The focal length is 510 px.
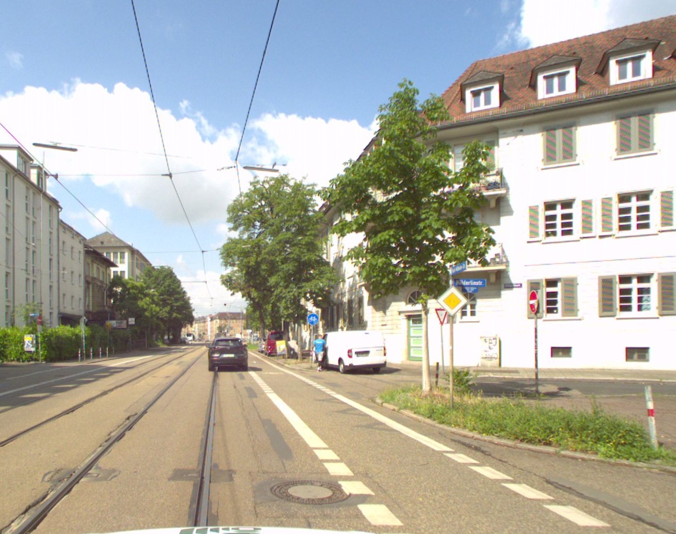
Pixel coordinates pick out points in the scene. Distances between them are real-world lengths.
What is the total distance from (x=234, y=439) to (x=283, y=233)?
23.3 metres

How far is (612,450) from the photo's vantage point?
7.42m

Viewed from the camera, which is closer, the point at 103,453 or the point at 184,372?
the point at 103,453

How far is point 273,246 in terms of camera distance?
30293 millimetres

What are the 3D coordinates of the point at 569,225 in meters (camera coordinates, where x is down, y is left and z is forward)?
(-1.53, -9.35, 25.22)

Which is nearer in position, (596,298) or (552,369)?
(552,369)

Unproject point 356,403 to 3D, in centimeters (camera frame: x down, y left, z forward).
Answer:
(306, -32, 1161)

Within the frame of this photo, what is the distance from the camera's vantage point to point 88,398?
449 inches

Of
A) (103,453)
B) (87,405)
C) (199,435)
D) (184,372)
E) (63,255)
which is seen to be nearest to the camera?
(103,453)

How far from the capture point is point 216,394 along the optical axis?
12.8m

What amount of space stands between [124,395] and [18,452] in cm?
666

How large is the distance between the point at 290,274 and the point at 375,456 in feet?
82.1

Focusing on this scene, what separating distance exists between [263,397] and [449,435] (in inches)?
204

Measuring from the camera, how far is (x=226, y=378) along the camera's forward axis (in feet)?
59.1

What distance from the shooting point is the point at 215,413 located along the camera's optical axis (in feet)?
31.6

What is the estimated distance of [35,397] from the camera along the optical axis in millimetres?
11557

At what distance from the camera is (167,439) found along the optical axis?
682cm

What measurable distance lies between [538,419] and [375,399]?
5064mm

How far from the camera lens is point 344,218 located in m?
13.8

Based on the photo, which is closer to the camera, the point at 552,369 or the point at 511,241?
the point at 552,369

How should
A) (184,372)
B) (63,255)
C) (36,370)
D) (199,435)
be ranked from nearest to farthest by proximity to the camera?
(199,435)
(184,372)
(36,370)
(63,255)

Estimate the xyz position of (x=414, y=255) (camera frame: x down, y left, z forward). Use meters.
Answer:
(-0.21, -1.61, 12.82)

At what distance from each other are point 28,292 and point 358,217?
129 feet
